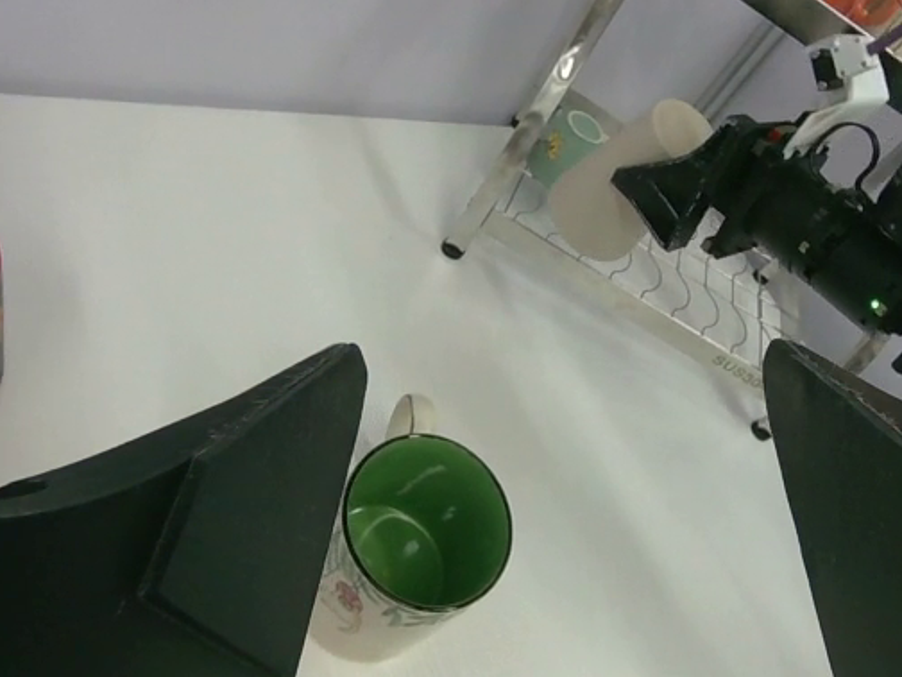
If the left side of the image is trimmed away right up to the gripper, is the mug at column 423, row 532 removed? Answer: yes
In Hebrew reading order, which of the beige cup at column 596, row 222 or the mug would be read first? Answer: the beige cup
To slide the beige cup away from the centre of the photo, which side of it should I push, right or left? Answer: left
